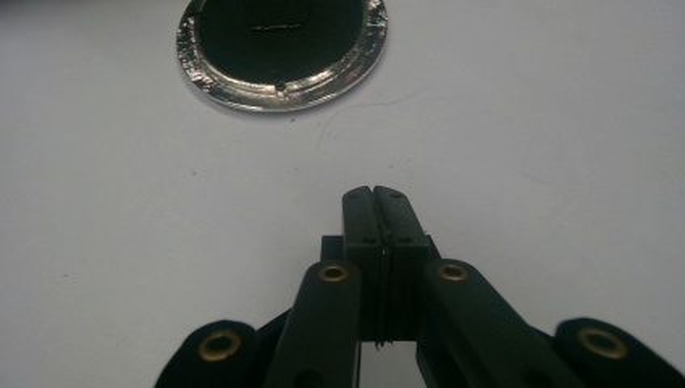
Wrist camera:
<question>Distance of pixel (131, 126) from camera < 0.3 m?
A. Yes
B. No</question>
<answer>A. Yes</answer>
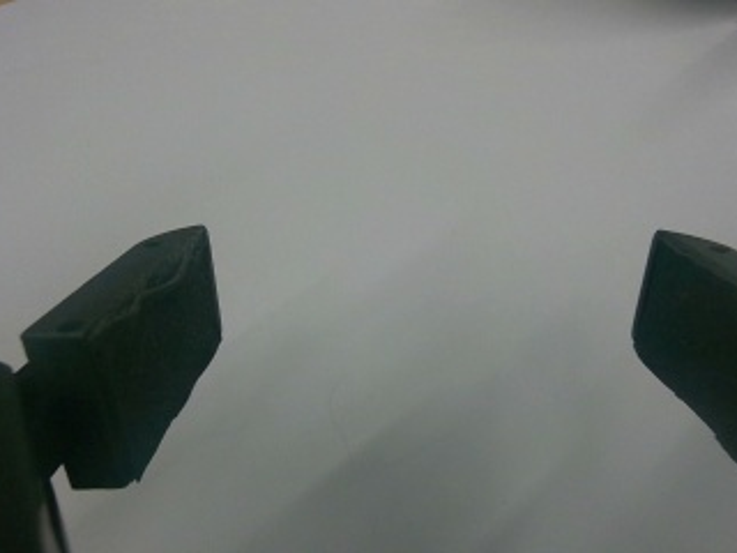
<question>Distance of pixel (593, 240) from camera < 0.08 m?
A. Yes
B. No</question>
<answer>B. No</answer>
